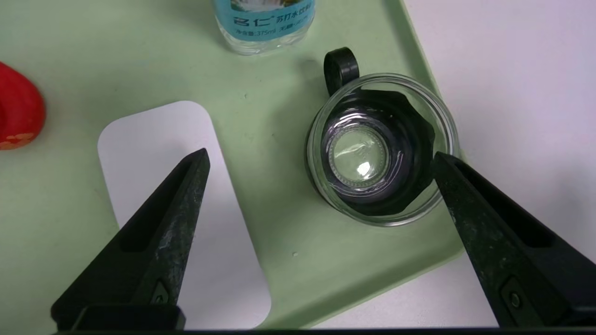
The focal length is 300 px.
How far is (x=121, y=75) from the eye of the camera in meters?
0.182

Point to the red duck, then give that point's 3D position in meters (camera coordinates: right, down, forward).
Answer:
(18, 114), at (-0.145, -0.029, 0.155)

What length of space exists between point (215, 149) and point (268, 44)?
0.234 feet

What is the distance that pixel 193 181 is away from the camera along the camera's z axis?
0.102 metres

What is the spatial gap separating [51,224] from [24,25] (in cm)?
11.9

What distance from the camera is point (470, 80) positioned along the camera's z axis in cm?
21.2

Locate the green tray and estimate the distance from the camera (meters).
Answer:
[279,93], 0.193 meters

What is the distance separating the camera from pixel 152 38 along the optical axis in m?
0.185

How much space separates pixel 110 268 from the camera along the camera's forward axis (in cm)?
6.9

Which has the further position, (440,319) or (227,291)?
(440,319)

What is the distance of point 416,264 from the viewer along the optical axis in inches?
7.83

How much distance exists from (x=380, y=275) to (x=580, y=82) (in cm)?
20.8

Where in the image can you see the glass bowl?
(381,149)

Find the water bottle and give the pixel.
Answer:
(262,23)

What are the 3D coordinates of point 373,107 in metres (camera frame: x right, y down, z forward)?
(0.045, -0.037, 0.178)

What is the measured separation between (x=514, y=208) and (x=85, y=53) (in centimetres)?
22.9

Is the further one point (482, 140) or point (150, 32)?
point (482, 140)

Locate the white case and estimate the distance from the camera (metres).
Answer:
(219, 248), 0.155 metres

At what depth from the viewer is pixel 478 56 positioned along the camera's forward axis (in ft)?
0.700

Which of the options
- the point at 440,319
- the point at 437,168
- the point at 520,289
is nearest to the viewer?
the point at 520,289

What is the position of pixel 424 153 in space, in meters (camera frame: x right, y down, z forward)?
(0.071, -0.009, 0.167)

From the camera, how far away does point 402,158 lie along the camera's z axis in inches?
7.11
